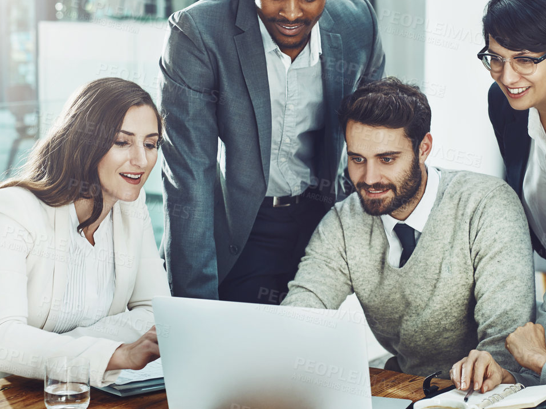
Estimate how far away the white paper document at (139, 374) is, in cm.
175.6
